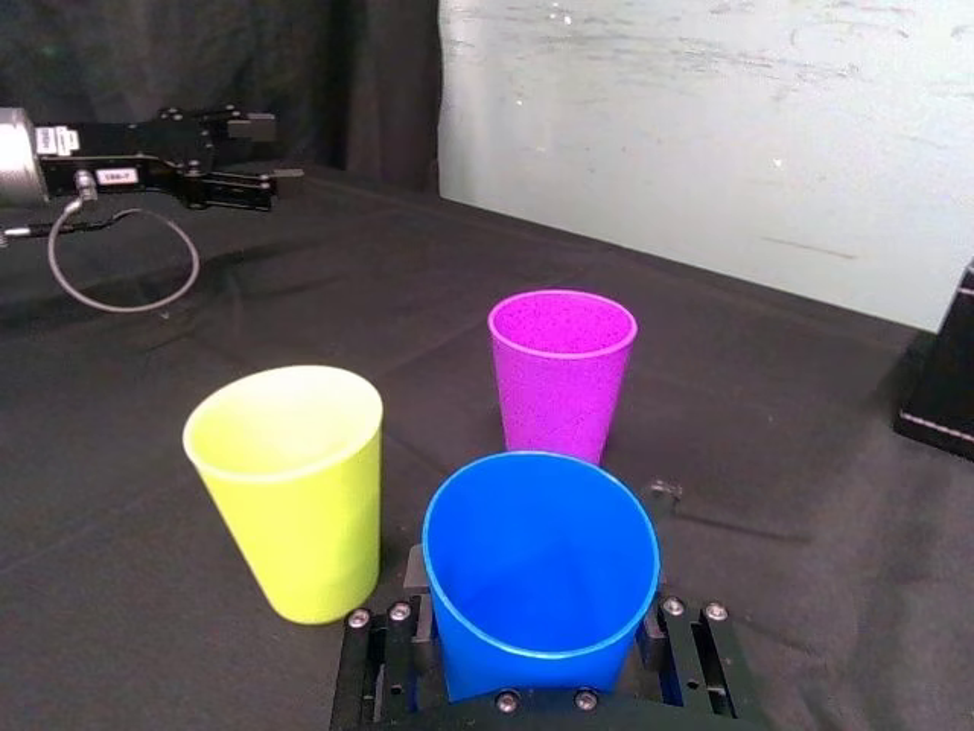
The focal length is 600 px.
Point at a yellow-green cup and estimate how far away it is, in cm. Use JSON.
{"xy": [282, 445], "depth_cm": 22.8}
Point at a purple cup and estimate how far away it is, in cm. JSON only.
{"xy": [563, 341], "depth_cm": 29.9}
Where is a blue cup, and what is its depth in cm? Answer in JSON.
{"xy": [539, 544], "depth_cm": 17.9}
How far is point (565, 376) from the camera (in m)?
0.238
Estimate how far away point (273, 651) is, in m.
0.216
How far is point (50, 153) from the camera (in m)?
0.350
